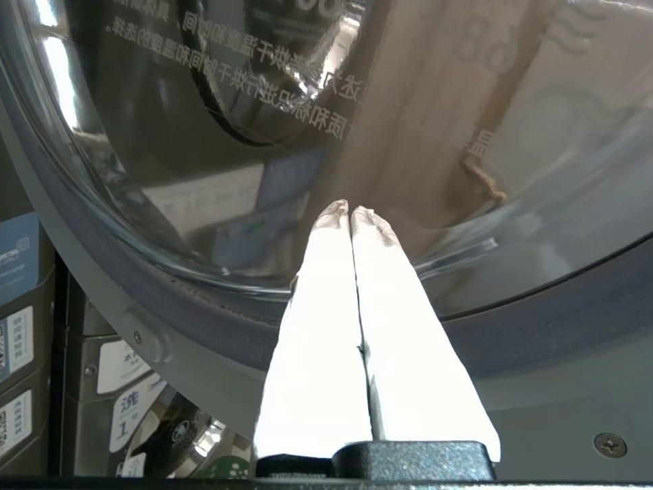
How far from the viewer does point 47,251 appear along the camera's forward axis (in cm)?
50.1

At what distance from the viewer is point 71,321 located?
0.61 meters

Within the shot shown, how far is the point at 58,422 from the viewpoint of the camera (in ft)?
2.29

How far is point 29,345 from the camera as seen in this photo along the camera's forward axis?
1.716 feet

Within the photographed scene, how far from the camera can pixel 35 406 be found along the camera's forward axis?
0.58 metres

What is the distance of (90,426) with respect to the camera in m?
0.72

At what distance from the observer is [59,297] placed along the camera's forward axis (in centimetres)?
59.5

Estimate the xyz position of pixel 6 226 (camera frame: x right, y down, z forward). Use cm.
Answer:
(-31.9, -1.9, 42.9)

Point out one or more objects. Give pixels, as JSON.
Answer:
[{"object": "door", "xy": [485, 136]}]

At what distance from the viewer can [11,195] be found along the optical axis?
1.384 feet

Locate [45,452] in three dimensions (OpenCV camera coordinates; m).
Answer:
(-0.440, 0.324, 0.669)
